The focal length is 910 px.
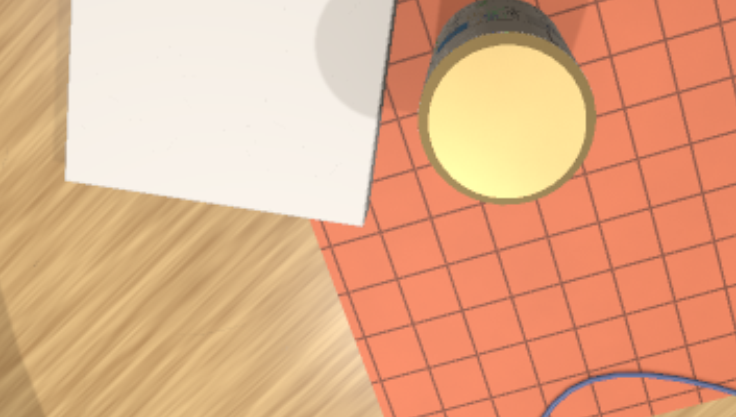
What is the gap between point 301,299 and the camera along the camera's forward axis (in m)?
0.499

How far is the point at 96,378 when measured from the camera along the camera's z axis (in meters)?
0.529

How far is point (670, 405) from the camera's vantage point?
0.495 metres

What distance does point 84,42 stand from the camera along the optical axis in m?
0.437
